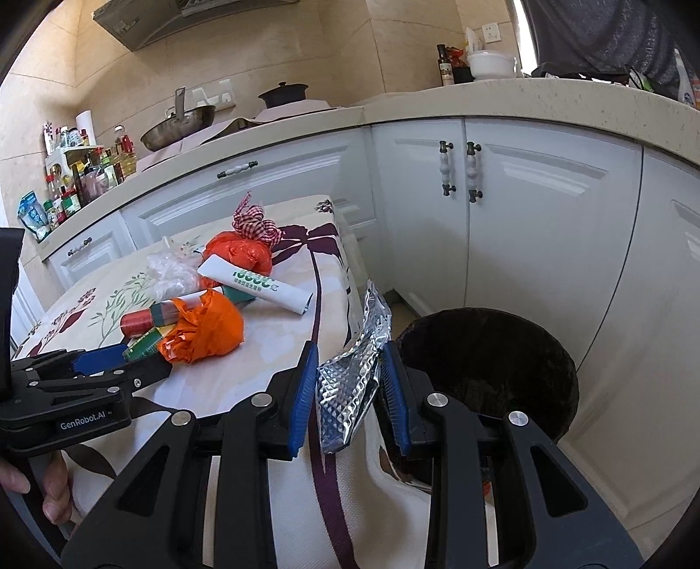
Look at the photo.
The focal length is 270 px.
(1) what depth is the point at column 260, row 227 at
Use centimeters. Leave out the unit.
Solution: 23.0
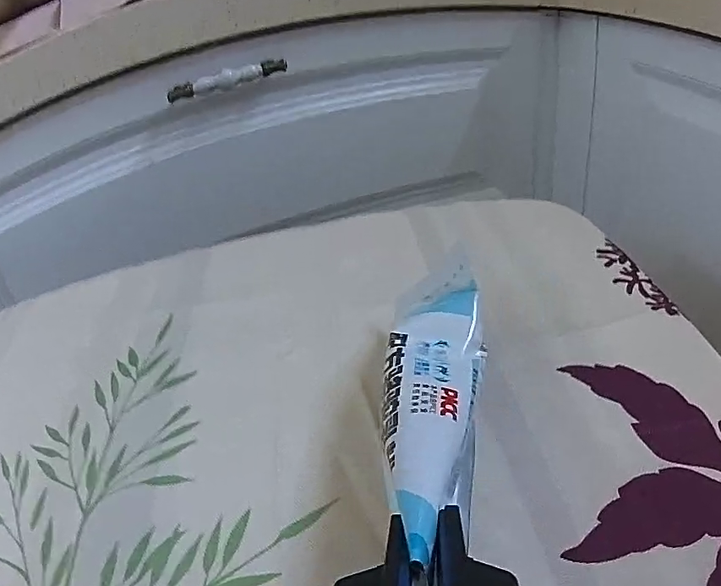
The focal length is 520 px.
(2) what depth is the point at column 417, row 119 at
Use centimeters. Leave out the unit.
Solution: 59.1
